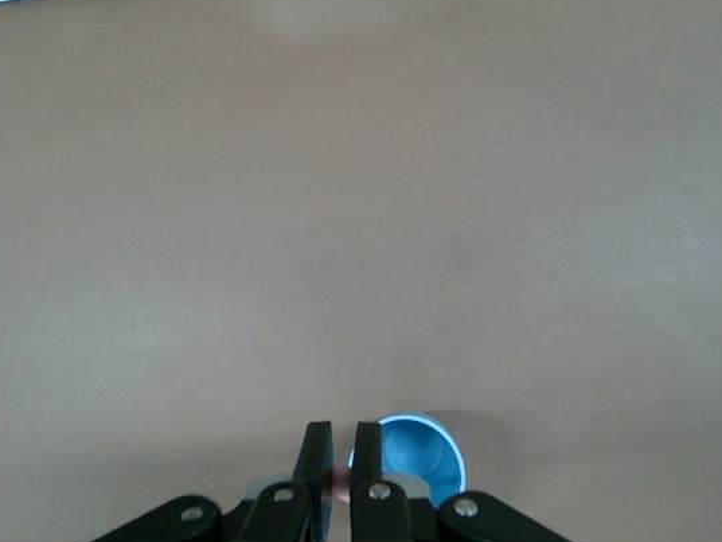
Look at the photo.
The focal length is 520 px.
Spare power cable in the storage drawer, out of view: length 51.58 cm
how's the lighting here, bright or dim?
fairly dim, with soft shadows
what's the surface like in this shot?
It's a plain, smooth greyish-beige surface.
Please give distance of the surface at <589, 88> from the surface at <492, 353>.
260 mm.
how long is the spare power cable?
51.58 cm
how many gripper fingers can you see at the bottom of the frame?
two
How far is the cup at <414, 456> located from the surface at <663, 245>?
278 mm.
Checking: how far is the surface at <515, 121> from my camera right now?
476 mm.
